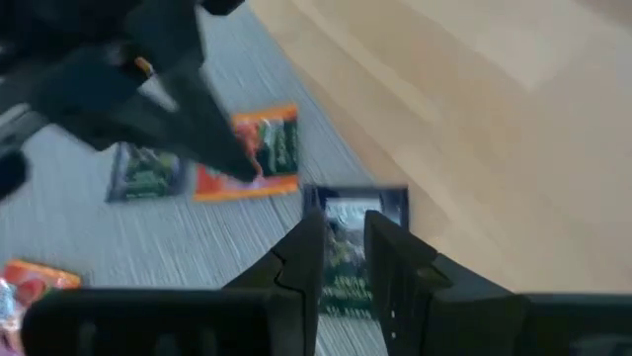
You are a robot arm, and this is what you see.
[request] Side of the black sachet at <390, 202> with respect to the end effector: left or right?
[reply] Easy: right.
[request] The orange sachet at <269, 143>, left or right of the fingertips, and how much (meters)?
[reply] 0.044 m to the left or so.
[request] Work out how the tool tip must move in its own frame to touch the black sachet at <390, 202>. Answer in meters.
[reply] Move 0.033 m to the right, 0.025 m down and 0.077 m forward.
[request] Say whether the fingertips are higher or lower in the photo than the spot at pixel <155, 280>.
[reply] In the photo, the fingertips appear higher than the spot at pixel <155, 280>.
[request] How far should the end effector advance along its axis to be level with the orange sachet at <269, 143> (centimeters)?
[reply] 12.4 cm along the approach axis.
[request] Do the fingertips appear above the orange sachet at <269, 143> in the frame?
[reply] No.
